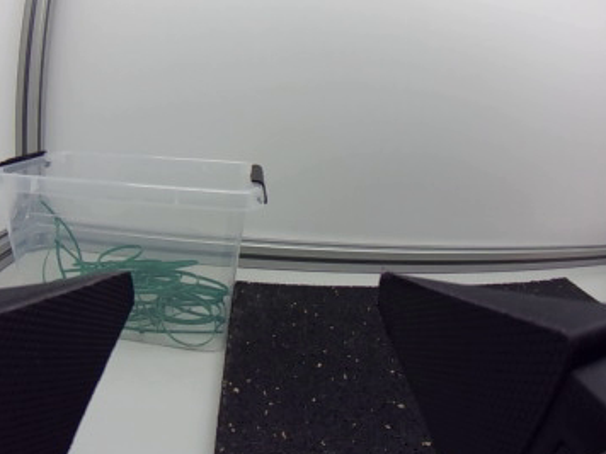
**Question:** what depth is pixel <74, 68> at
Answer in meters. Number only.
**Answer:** 0.526

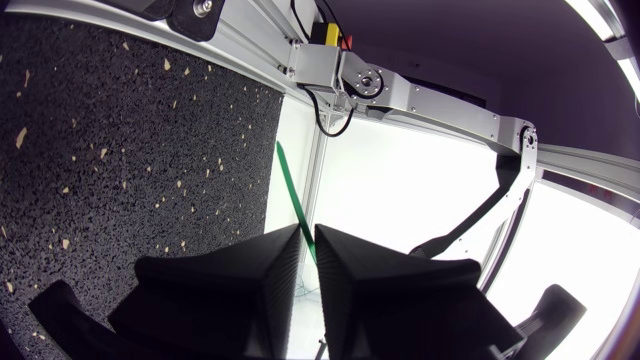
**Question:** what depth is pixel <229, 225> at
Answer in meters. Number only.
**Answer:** 0.257

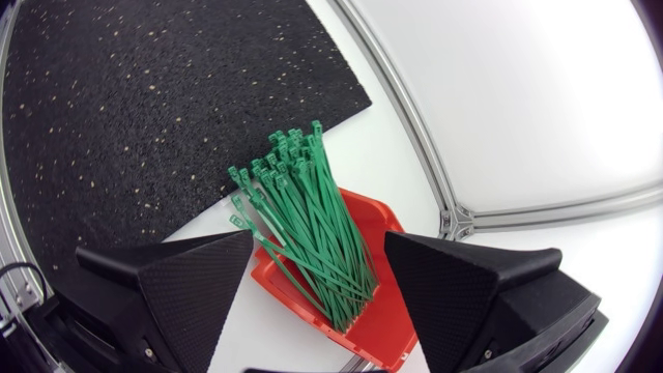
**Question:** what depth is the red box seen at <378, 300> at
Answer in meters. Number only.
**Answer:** 0.341

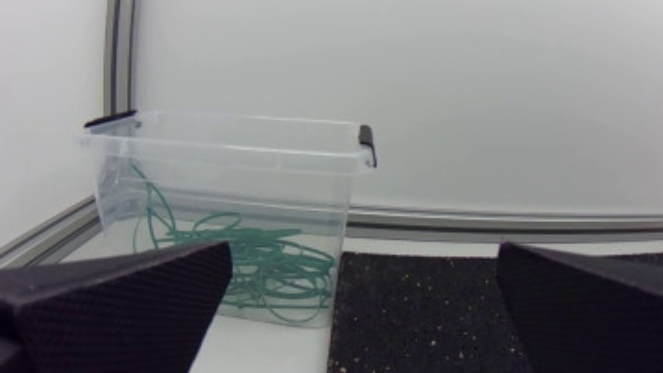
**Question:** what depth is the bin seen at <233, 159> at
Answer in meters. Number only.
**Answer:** 0.323

